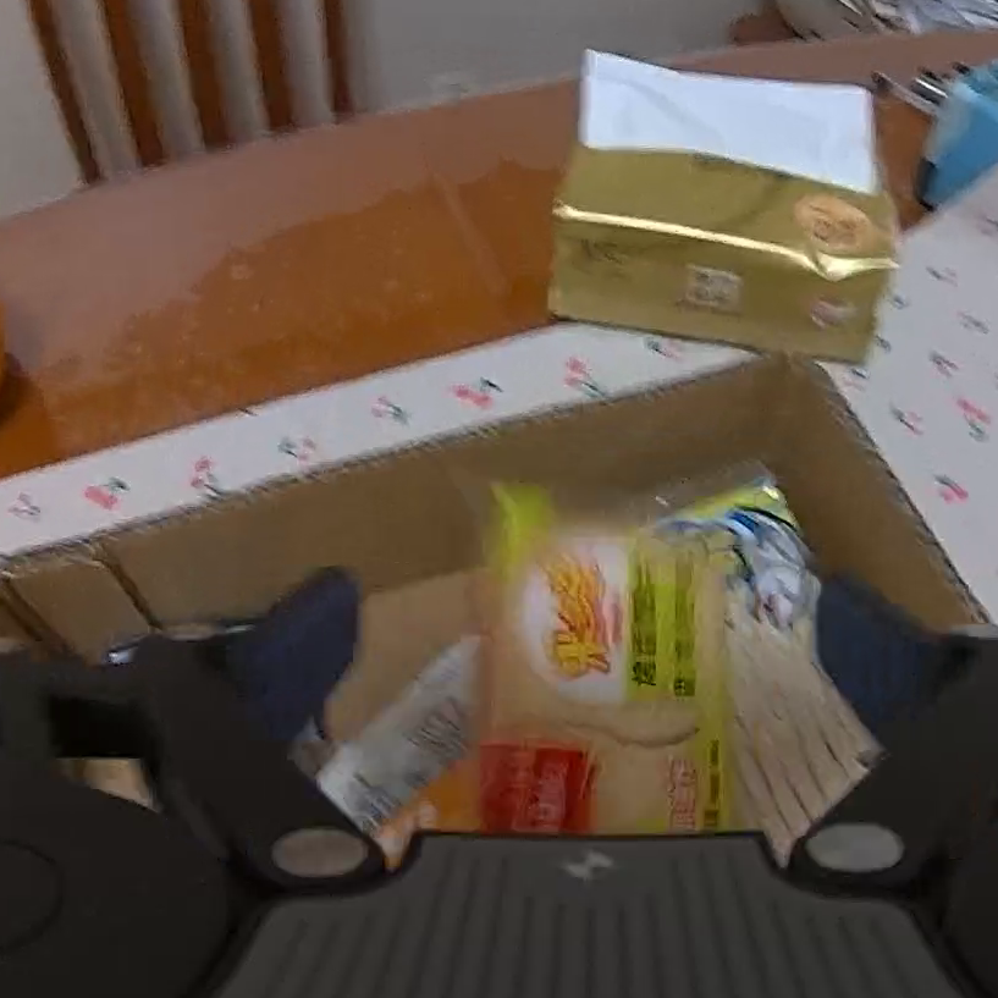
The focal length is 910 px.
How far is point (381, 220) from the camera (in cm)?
41.4
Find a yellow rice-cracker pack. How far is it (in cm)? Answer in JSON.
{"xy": [611, 649], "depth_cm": 24.2}
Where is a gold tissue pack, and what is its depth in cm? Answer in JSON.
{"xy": [721, 258], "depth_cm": 33.2}
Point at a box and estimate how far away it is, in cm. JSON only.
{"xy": [847, 434], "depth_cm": 25.4}
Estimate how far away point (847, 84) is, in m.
0.524
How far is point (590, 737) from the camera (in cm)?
22.7
